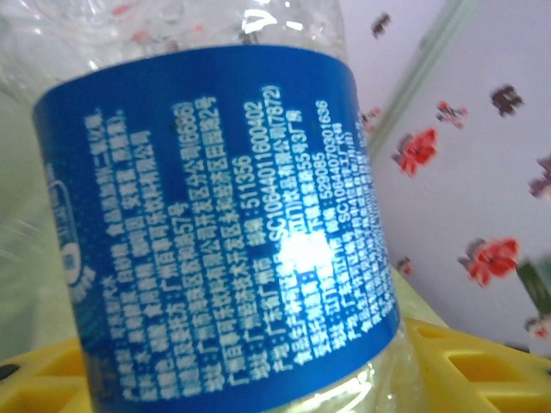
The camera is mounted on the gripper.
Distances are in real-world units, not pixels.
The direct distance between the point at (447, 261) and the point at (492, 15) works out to 19.5 inches.
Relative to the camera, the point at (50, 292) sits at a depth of 16.8 inches.
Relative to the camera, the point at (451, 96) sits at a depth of 27.7 inches.
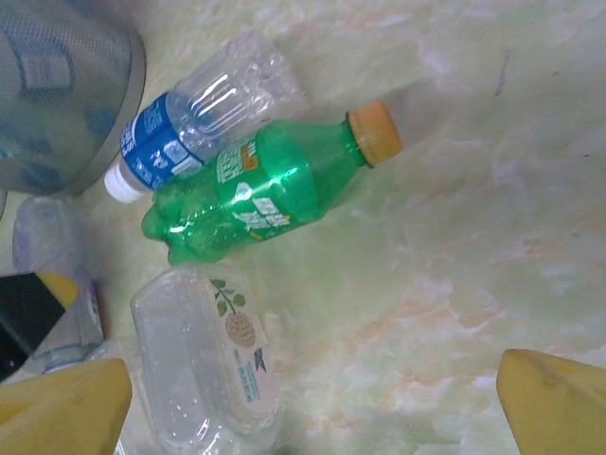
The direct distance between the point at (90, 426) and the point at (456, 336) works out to 6.2 inches.
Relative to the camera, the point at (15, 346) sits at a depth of 9.1 inches.
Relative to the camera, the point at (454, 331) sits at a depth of 7.1 inches.
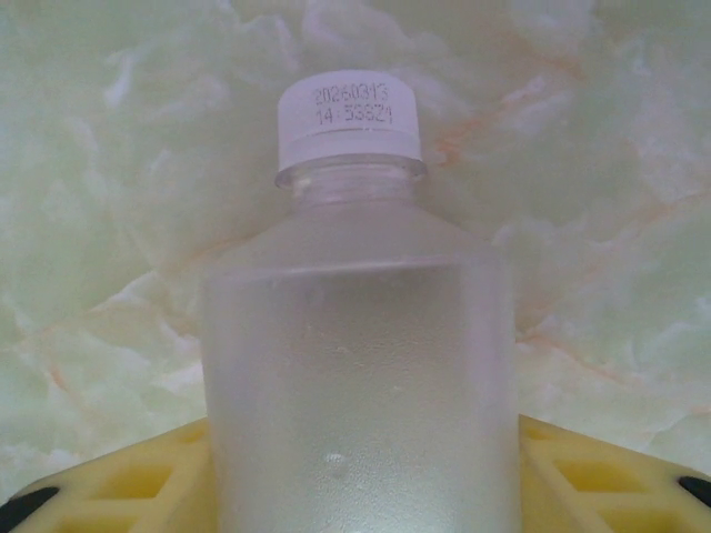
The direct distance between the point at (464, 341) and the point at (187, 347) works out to 3.6 inches.
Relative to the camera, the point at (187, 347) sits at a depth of 5.0 inches.
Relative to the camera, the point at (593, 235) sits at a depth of 4.9 inches.
